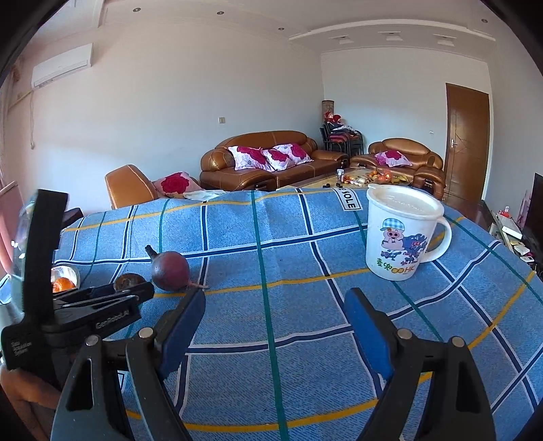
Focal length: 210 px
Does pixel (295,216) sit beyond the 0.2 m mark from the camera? Yes.
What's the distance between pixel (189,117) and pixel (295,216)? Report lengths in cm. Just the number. 259.9
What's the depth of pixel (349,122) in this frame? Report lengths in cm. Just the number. 361.3
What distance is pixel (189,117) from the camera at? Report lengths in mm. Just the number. 2180
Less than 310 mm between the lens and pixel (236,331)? Yes.
